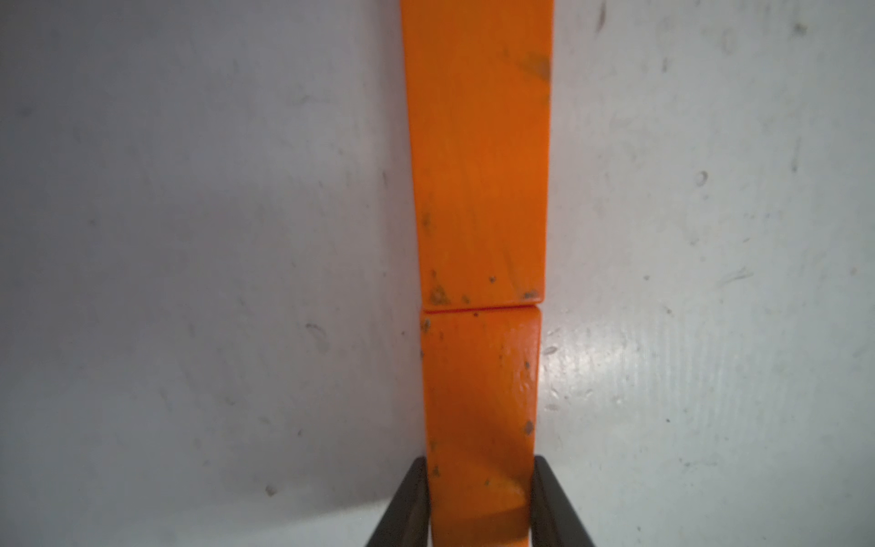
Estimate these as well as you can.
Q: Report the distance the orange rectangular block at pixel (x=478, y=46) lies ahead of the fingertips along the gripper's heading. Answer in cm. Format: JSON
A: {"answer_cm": 1.1}
